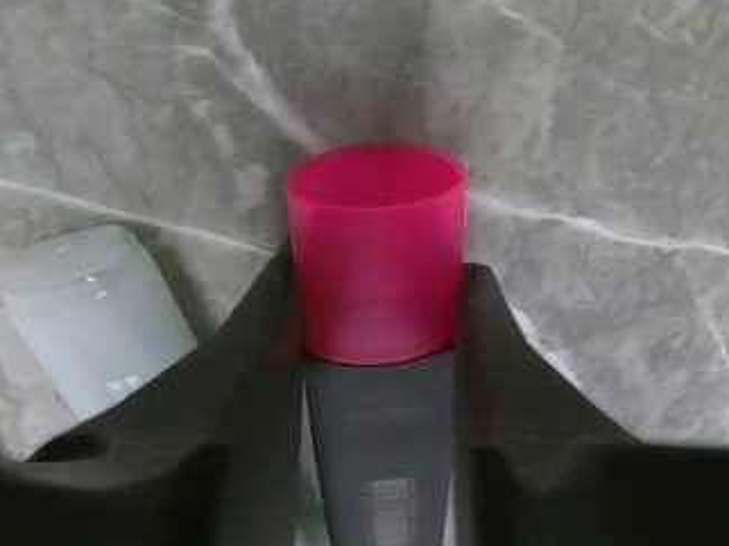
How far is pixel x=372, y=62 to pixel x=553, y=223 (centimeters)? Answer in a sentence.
The actual distance between pixel x=372, y=62 and pixel x=553, y=223 is close to 4.5 cm.
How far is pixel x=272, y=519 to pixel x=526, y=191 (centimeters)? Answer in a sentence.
The actual distance between pixel x=272, y=519 and pixel x=526, y=191 is close to 7.2 cm.
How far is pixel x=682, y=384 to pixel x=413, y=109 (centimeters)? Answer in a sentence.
The actual distance between pixel x=682, y=384 and pixel x=413, y=109 is close to 9.1 cm.
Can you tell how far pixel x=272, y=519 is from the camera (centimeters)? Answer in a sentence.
The image puts pixel x=272, y=519 at a depth of 9.6 cm.
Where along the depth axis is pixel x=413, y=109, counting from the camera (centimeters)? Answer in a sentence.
In this image, the depth of pixel x=413, y=109 is roughly 13.2 cm.
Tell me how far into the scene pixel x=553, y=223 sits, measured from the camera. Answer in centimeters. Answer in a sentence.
The depth of pixel x=553, y=223 is 15.0 cm.
